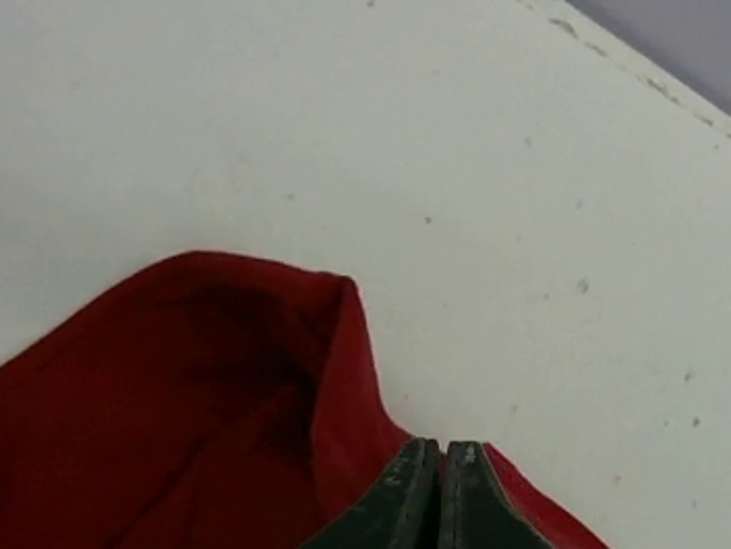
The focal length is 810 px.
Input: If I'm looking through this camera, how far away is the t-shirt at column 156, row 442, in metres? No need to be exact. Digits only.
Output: 0.31
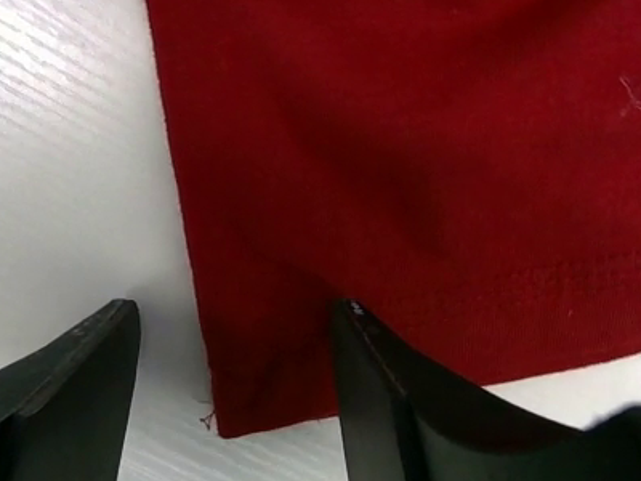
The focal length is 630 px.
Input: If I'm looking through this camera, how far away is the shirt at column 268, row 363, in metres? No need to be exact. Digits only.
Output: 0.15
